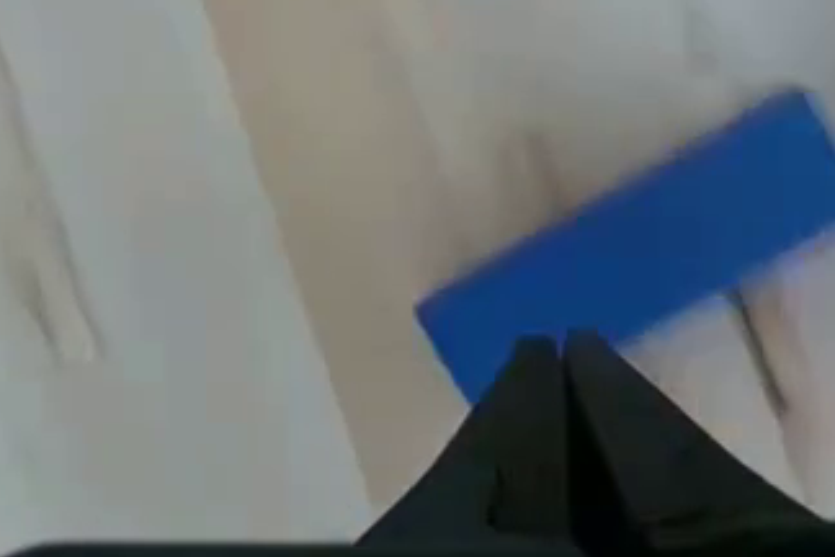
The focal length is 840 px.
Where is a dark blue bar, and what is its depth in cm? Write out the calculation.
Location: (643, 243)
Endpoints: (605, 193), (676, 316)
Span in the image = √((676 − 605)² + (316 − 193)²) = 142 px
Actual span ≈ 2.4 cm
Depth = focal length × actual span ÷ span in the image = 840 × 2.4 ÷ 142 = 14.2 cm
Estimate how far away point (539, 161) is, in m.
0.155
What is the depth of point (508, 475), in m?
0.067
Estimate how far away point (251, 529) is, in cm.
16.9
